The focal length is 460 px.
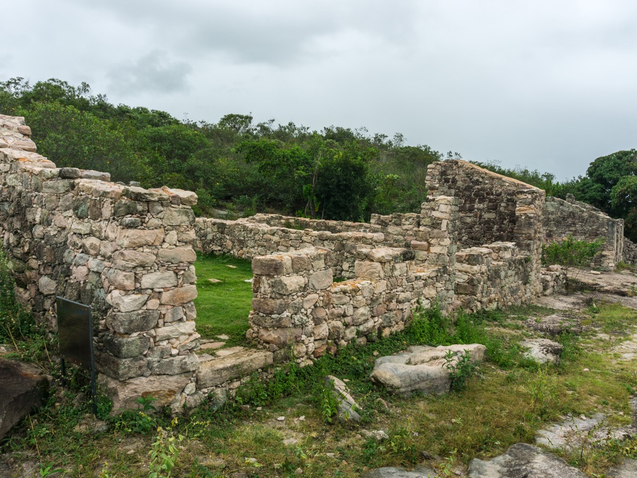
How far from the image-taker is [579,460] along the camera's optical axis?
4.79 m

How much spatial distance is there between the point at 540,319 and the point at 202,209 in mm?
16494

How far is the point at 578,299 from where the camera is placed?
49.4 ft

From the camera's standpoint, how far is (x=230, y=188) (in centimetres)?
2693

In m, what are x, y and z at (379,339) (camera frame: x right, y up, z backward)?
(1.10, -1.78, -8.18)

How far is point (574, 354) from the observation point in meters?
8.87

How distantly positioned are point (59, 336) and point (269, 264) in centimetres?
257

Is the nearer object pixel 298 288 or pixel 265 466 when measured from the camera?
pixel 265 466

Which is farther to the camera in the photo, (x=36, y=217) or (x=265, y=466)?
(x=36, y=217)

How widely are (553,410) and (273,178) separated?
21.4m

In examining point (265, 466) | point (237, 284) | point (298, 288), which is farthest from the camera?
point (237, 284)

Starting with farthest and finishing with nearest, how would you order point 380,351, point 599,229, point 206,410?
point 599,229
point 380,351
point 206,410

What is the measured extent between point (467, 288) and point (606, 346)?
10.0 ft

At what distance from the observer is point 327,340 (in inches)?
279

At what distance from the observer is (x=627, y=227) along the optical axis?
31.4 metres

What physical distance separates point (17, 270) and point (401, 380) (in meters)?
5.62

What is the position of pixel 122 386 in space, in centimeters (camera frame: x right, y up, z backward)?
(-203, -152, -474)

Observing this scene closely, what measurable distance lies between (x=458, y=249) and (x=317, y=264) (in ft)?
29.9

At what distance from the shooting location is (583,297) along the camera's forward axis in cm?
1518

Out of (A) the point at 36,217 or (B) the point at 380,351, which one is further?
(B) the point at 380,351

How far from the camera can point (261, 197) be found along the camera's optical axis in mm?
26806

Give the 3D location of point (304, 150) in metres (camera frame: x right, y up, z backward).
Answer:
(-0.77, 4.72, -24.53)

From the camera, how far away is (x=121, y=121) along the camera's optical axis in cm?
3111
